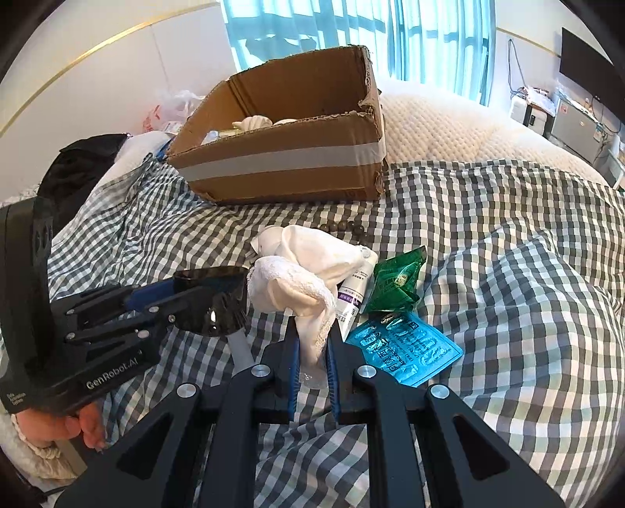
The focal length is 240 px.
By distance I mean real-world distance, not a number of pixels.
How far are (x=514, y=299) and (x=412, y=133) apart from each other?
29.4 cm

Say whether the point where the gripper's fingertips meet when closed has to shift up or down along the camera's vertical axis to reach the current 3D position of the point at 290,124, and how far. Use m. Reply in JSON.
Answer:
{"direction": "up", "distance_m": 0.168}

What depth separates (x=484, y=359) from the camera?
12.2 centimetres

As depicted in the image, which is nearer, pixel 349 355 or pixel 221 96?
pixel 349 355

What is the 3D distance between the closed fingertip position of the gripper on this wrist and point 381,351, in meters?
0.080

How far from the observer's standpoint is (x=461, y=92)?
4.476 feet

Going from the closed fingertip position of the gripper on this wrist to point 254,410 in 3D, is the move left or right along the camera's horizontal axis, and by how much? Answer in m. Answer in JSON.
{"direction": "left", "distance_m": 0.019}

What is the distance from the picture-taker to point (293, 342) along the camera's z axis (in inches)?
3.71

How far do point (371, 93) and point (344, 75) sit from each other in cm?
19.1

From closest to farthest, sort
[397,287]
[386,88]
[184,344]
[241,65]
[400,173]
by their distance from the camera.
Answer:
1. [397,287]
2. [184,344]
3. [400,173]
4. [386,88]
5. [241,65]

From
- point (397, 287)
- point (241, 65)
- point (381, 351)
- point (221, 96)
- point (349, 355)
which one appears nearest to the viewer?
point (349, 355)

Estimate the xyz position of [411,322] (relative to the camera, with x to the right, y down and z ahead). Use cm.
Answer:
(8.5, 5.2, 19.2)

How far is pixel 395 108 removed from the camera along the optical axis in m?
0.350

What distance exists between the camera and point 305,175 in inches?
10.56

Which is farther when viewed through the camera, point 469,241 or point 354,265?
point 469,241

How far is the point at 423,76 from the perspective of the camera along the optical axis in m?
1.501

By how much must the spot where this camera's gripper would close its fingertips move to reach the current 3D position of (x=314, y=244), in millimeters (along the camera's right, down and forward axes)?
(0, -46, 0)

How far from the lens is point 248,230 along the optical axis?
0.303m

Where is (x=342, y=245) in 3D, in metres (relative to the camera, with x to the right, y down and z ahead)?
(0.016, -0.009, 0.128)

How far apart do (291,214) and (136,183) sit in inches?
13.88

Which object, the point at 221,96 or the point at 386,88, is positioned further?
the point at 386,88

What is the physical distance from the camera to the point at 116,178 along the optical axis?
1.101 feet

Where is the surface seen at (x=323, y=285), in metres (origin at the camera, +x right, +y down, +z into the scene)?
(0.005, 0.010, 0.107)

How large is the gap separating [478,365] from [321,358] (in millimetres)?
113

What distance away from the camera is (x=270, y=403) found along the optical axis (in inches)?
2.62

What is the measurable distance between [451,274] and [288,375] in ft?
0.635

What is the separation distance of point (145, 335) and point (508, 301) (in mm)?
248
